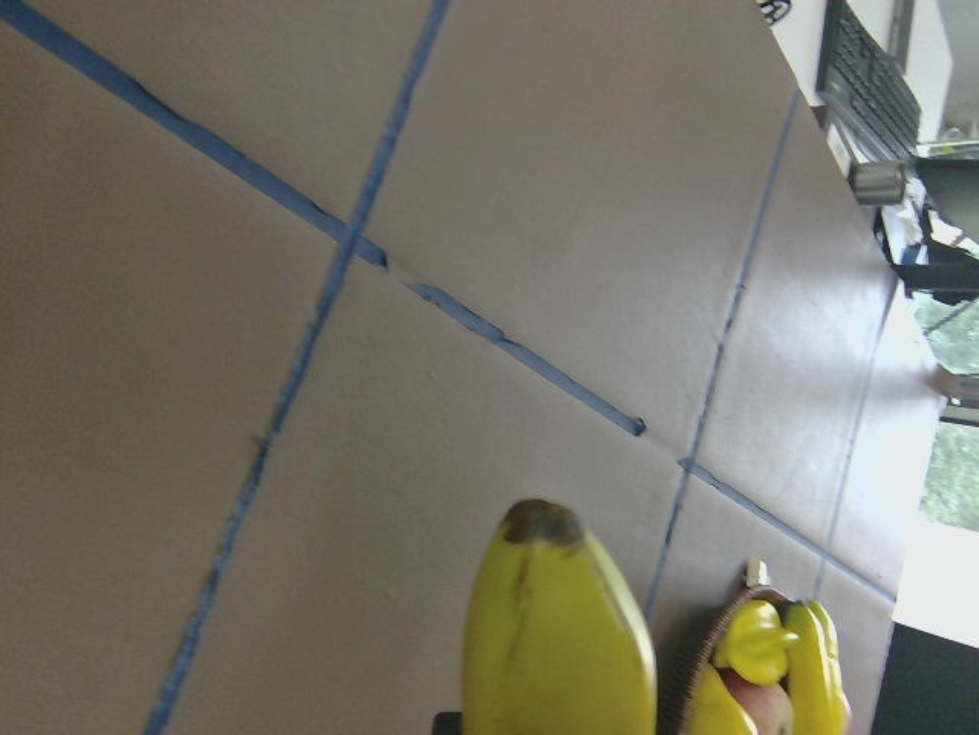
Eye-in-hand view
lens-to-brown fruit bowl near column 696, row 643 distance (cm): 62.8
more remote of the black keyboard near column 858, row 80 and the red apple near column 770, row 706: black keyboard
